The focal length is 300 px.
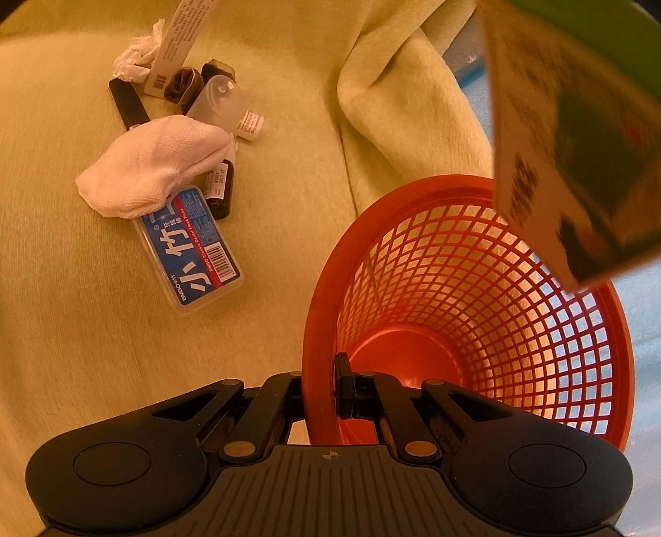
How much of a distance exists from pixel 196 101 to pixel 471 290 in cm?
22.7

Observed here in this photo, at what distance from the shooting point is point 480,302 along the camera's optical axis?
18.1 cm

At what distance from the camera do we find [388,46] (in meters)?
0.246

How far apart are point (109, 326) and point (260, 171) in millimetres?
170

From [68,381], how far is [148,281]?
0.297 feet

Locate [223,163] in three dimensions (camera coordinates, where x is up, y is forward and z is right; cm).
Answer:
(9.9, 21.4, -7.5)

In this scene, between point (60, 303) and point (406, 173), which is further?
point (406, 173)

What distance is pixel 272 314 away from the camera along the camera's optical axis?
0.785 feet

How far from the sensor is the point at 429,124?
0.228 meters

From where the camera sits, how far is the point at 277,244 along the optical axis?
0.809 ft

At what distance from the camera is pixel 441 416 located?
0.230 ft

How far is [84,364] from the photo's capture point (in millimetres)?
152

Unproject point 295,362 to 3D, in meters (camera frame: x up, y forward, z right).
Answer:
(-0.056, 0.246, -0.021)

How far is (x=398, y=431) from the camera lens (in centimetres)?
6.3

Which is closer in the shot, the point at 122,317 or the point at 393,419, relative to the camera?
the point at 393,419

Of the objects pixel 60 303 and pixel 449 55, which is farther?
pixel 449 55

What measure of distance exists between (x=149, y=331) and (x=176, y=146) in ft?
0.403

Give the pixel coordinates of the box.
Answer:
[578,136]
